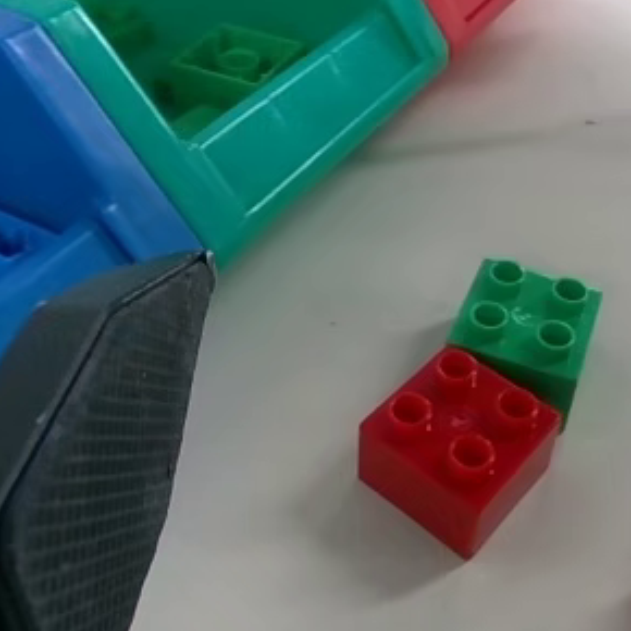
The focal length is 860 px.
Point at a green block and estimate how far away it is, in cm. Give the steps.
Pixel: (525, 323)
Endpoints: (464, 306), (584, 357)
Apparent size = √((584 − 464)² + (357 − 306)²) = 130 px
Physical size ≈ 3.0 cm
Distance = focal length × physical size / apparent size = 860 × 3.0 / 130 = 19.8 cm
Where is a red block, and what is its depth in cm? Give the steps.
Pixel: (458, 447)
Endpoints: (405, 510), (505, 379)
Apparent size = √((505 − 405)² + (510 − 379)²) = 165 px
Physical size ≈ 3.5 cm
Distance = focal length × physical size / apparent size = 860 × 3.5 / 165 = 18.2 cm
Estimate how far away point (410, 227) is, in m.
0.259
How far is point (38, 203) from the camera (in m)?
0.189
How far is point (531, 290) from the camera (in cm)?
21.4
